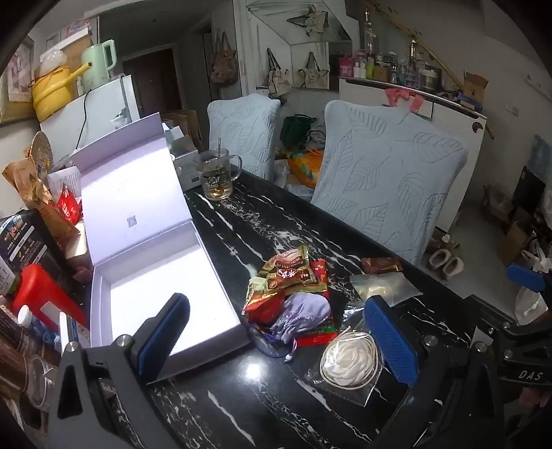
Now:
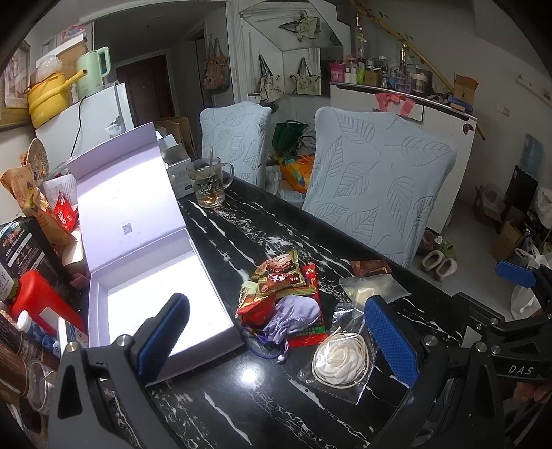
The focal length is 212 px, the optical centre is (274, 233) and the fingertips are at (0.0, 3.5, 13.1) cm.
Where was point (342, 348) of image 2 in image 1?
[351, 348]
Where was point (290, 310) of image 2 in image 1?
[299, 308]
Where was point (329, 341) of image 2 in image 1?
[338, 341]
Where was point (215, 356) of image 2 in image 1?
[220, 355]
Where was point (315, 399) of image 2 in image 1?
[322, 400]
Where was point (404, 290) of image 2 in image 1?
[416, 289]
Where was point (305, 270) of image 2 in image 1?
[315, 267]
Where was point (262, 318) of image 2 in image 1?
[270, 316]
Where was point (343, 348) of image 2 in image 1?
[352, 348]
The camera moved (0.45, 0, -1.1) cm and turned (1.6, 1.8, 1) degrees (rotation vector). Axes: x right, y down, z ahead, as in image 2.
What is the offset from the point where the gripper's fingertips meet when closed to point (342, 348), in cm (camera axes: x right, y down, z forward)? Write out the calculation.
Match in image 1: (351, 348)
Lens distortion: too large to triangulate
Depth by eye ≈ 22.4 cm
Right of the camera ≈ 8.3 cm
Down from the camera ≈ 14.2 cm
Offset = (right, down, depth) − fingertips = (8.3, 14.2, 22.4) − (0.0, 3.5, 13.1) = (8.3, 10.7, 9.3) cm
Between the fingers? no
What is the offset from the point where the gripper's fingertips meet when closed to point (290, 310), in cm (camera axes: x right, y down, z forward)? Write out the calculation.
Match in image 1: (299, 308)
Lens distortion: small
Without the rotation = (299, 308) rotated by (-1.6, -1.8, -1) degrees = (294, 314)
Shift in x = 294 − 290 = 4 px, too small to triangulate
Depth by eye ≈ 24.6 cm
Right of the camera ≈ 1.9 cm
Down from the camera ≈ 9.4 cm
Offset = (right, down, depth) − fingertips = (1.9, 9.4, 24.6) − (0.0, 3.5, 13.1) = (1.9, 5.9, 11.5) cm
Between the fingers? no
